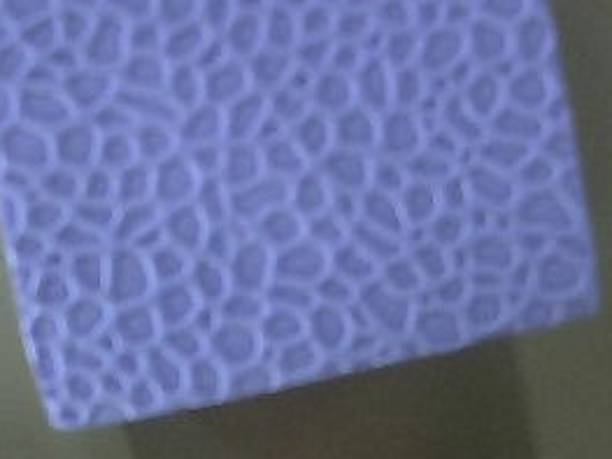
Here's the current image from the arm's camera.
Operator: What distance is the spot at pixel (x=387, y=59) from the camera at? Use cm.
Robot: 11.0 centimeters
Operator: How far back from the lens is the spot at pixel (x=205, y=434)? Use cm.
Robot: 17.3 centimeters
Operator: Report the depth value at the spot at pixel (x=447, y=26). Use cm.
Robot: 11.1 centimeters
Operator: What's the depth to the spot at pixel (x=75, y=57)? Use cm.
Robot: 10.8 centimeters
Operator: what is distance of the spot at pixel (x=152, y=143) to the camera
Use cm.
Robot: 10.8 centimeters
Operator: Tell me how far into the scene the spot at pixel (x=5, y=180) sits, measured from the camera. Use cm.
Robot: 10.7 centimeters
Operator: Estimate how far from the lens the spot at pixel (x=115, y=29) is. Use cm.
Robot: 10.8 centimeters
Operator: How far would I have to move to get from the spot at pixel (x=75, y=57) to the spot at pixel (x=152, y=143) in a straight line? Use cm.
Robot: 1.1 centimeters
